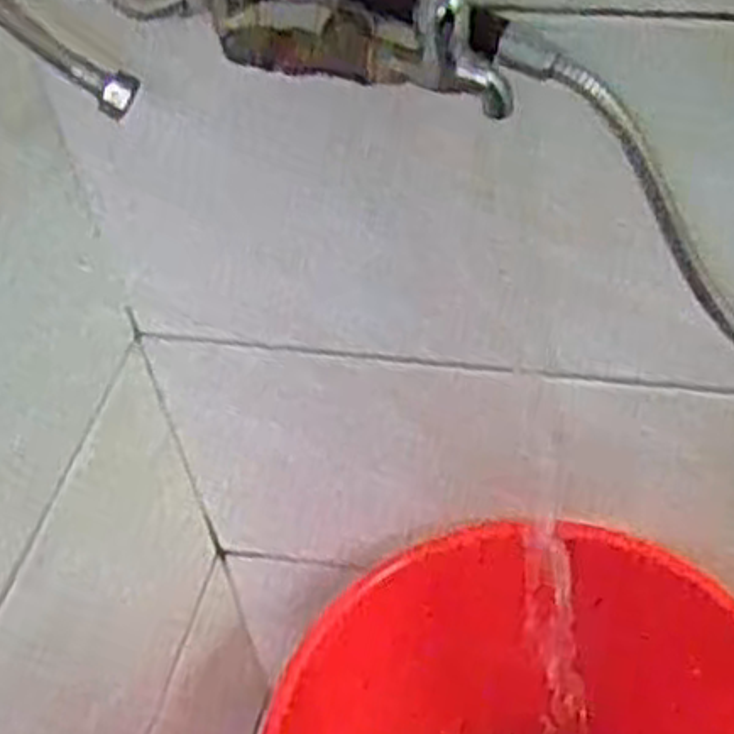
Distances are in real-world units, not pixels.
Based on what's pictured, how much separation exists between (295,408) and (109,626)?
32.9cm

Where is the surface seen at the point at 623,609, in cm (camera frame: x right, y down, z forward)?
(20.4, 19.4, 97.3)

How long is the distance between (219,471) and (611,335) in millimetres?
417

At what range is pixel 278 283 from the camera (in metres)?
0.908

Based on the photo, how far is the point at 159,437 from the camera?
110.7cm

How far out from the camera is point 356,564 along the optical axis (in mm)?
1161

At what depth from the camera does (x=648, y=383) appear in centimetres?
89.4

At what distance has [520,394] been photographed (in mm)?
937

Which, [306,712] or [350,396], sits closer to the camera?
[350,396]

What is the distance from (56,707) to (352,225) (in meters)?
0.609

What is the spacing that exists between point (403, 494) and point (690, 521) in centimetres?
24.6

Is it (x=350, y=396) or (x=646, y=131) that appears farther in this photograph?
(x=350, y=396)

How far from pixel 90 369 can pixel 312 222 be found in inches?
8.72

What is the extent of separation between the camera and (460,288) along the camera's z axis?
33.90 inches

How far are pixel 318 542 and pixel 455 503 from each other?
0.168m

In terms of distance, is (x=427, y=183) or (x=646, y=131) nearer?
(x=646, y=131)

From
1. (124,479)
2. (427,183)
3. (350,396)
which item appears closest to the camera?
(427,183)

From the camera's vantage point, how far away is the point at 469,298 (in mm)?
868

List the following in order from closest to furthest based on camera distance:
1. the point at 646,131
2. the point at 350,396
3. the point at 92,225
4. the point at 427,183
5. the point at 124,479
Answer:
the point at 646,131 → the point at 427,183 → the point at 92,225 → the point at 350,396 → the point at 124,479

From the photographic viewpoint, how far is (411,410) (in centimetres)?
98.3

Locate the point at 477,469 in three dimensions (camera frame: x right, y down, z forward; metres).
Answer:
(0.092, 0.085, 1.019)

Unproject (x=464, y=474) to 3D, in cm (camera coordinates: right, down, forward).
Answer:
(8.1, 9.0, 102.6)

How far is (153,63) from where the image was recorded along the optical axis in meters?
0.759
